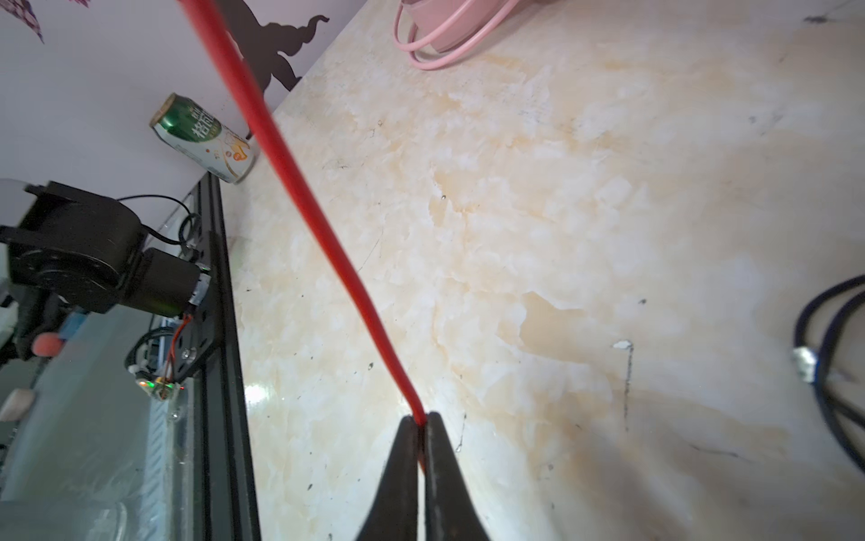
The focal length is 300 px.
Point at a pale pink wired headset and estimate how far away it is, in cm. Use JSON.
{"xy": [446, 21], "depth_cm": 25.5}
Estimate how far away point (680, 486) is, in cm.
11.1
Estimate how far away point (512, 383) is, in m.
0.154
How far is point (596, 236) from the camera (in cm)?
16.2
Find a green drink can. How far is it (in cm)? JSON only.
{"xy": [184, 125], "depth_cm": 39.3}
